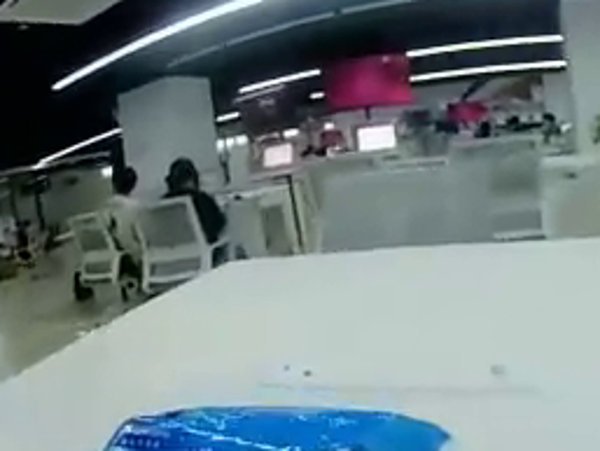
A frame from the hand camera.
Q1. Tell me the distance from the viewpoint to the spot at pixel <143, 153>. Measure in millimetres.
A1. About 5149 mm.

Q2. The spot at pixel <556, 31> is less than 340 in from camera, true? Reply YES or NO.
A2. YES.

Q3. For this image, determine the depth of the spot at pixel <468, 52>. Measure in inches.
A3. About 199.7 in.

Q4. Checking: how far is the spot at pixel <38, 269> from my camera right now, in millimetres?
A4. About 5063 mm.

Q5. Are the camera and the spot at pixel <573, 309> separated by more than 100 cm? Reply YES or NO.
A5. NO.

